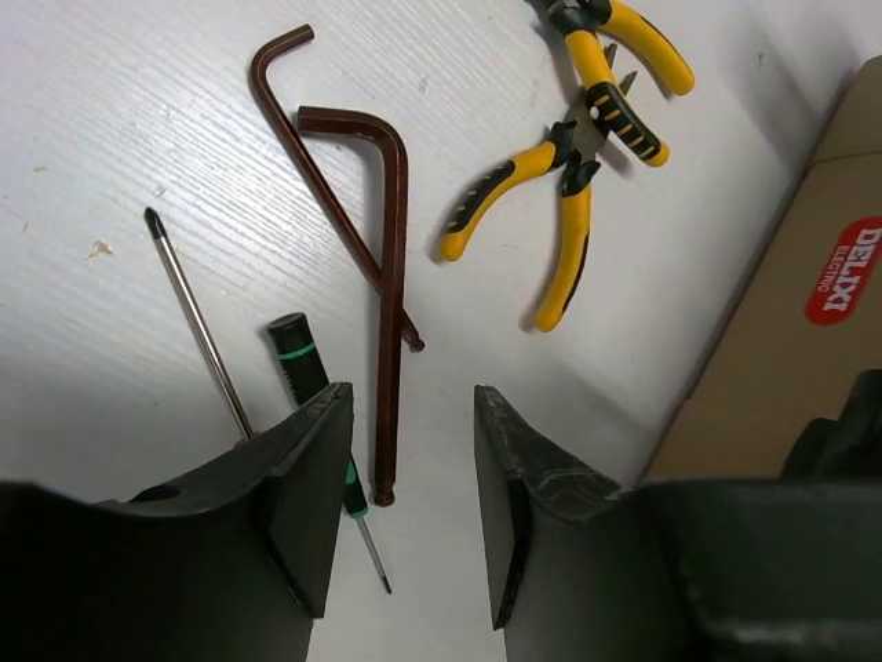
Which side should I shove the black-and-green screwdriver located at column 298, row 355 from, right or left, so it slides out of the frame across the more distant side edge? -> Left
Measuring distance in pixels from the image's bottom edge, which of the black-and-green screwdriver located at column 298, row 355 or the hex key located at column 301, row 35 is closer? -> The black-and-green screwdriver
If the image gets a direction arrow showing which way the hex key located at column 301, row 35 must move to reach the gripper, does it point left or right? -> Right
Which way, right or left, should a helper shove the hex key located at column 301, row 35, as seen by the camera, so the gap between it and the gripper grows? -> Left
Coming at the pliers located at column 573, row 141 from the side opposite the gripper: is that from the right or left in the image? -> Right
